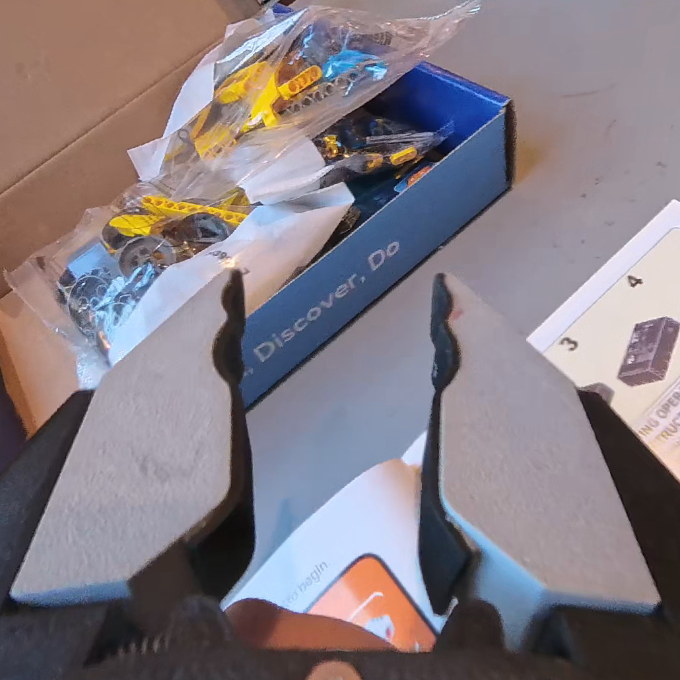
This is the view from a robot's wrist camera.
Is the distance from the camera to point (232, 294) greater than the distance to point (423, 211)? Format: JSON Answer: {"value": false}
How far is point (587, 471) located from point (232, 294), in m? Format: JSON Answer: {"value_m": 0.080}
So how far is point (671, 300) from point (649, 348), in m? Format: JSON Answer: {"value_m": 0.028}
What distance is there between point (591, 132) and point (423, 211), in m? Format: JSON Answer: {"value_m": 0.128}
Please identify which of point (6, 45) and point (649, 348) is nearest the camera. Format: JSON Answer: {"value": "point (649, 348)"}
